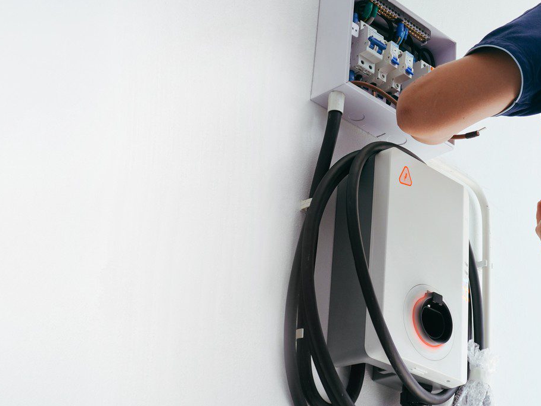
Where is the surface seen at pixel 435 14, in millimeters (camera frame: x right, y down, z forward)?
(486, -555, 2038)

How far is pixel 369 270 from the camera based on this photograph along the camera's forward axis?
4.44 ft

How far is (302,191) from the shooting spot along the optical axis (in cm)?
153

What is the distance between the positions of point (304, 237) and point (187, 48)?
1.47 feet

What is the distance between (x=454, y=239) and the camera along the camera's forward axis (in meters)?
1.56

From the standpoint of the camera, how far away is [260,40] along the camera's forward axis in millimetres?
1567

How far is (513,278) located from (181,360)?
1.15m

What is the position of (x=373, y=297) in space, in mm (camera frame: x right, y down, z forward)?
(194, 176, 1295)

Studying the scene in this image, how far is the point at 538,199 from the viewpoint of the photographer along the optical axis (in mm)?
2134

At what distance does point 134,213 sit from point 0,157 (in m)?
0.24

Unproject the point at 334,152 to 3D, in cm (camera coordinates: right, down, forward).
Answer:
(15, -12, 163)

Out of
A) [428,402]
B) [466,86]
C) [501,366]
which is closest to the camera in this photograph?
[466,86]

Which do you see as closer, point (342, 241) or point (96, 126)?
point (96, 126)

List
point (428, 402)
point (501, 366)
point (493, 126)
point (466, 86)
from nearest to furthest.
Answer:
point (466, 86), point (428, 402), point (501, 366), point (493, 126)

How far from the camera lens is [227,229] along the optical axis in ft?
4.46

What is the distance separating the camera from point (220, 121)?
4.67 ft

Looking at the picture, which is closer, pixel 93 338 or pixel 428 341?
pixel 93 338

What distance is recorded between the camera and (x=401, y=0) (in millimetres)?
1953

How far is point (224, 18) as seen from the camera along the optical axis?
1.51 meters

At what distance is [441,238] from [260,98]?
0.51 meters

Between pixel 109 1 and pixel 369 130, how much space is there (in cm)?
70

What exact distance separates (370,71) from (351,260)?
0.47 metres

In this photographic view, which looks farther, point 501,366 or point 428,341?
point 501,366
